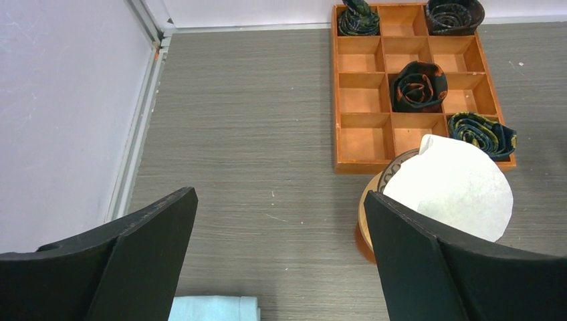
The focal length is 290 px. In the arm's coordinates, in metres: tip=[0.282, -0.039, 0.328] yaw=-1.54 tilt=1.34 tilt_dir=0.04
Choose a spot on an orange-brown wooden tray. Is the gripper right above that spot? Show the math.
Orange-brown wooden tray: at (376, 133)
Spot straight below the gripper: (293, 268)
Offset right in the picture ≈ 0.150 m
Offset up in the picture ≈ 0.218 m
Picture right, in the arm's axes = (cos(yaw), sin(yaw)) = (cos(-1.54), sin(-1.54)) = (0.031, -1.000)
Picture up, in the arm's axes = (-sin(yaw), cos(yaw)) = (1.000, 0.031)
Move = offset right × picture right + offset up × picture up = 0.150 × (0.031, -1.000) + 0.218 × (1.000, 0.031) = (0.223, -0.143) m
Goal = tip + move = (0.282, -0.039) + (0.223, -0.143) = (0.505, -0.182) m
Length of the move = √(0.223² + (-0.143)²) = 0.265 m
Lined up (within 0.02 m)? 0.265 ≥ 0.02, so no
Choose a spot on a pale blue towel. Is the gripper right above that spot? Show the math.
Pale blue towel: at (192, 307)
Spot straight below the gripper: (293, 268)
Offset right in the picture ≈ -0.128 m
Offset up in the picture ≈ -0.052 m
Picture right, in the arm's axes = (cos(yaw), sin(yaw)) = (cos(-1.54), sin(-1.54)) = (0.031, -1.000)
Picture up, in the arm's axes = (-sin(yaw), cos(yaw)) = (1.000, 0.031)
Move = offset right × picture right + offset up × picture up = -0.128 × (0.031, -1.000) + (-0.052) × (1.000, 0.031) = (-0.056, 0.126) m
Goal = tip + move = (0.282, -0.039) + (-0.056, 0.126) = (0.226, 0.087) m
Length of the move = √((-0.056)² + 0.126²) = 0.138 m
Lined up (within 0.02 m)? 0.138 ≥ 0.02, so no
